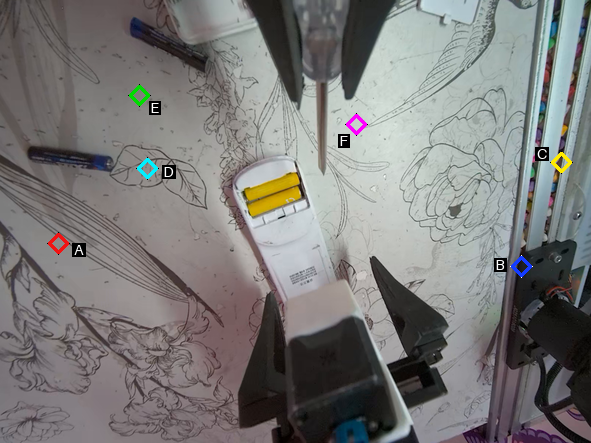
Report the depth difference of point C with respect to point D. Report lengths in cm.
3.5 centimetres

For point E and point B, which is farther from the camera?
Point B

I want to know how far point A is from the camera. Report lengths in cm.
21.2 centimetres

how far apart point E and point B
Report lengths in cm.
40.7 centimetres

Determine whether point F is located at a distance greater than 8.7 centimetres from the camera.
Yes

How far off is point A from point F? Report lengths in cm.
24.5 centimetres

